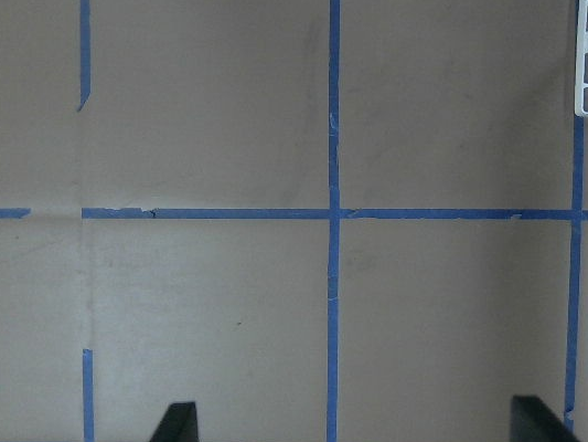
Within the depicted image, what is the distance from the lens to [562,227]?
49.5 centimetres

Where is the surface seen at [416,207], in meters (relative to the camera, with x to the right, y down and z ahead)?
(0.120, -0.014, 0.500)

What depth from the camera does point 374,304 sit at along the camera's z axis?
0.507 m

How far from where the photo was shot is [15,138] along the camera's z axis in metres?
0.515

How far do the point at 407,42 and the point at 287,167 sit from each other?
0.547 ft

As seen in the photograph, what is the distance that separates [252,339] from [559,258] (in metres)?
0.315

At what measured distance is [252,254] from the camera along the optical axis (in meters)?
0.510

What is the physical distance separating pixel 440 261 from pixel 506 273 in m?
0.066

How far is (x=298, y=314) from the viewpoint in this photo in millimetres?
511

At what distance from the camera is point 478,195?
1.630ft

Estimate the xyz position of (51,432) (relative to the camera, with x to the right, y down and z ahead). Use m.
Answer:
(-0.247, 0.215, 0.528)

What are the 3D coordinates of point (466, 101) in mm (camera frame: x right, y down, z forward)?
(167, -116, 493)

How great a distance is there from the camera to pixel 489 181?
0.496 metres

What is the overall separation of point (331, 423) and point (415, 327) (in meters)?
0.129

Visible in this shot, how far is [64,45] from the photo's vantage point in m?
0.508

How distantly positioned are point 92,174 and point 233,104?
155 mm

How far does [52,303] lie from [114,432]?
0.145 metres

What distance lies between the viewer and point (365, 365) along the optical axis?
51.0 cm
